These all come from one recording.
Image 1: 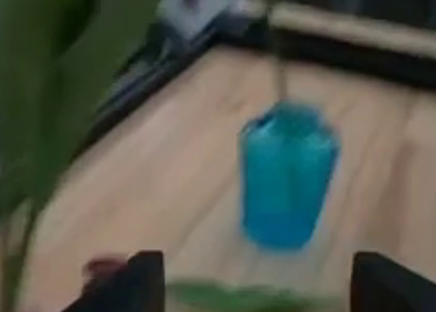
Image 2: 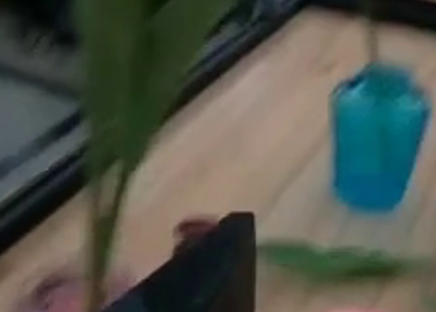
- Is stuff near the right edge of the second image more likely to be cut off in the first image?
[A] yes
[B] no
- B
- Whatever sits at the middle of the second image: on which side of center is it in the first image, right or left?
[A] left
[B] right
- A
